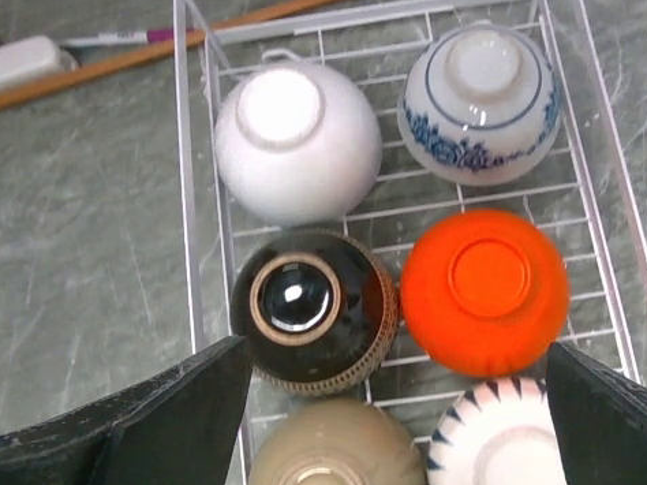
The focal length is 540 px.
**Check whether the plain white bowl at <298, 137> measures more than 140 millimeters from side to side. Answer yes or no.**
No.

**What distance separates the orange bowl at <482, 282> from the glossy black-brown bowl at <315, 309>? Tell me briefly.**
Approximately 97 millimeters.

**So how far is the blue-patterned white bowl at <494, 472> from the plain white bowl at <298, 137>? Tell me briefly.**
Close to 225 millimeters.

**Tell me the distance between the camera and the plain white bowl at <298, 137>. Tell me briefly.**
Close to 323 millimeters.

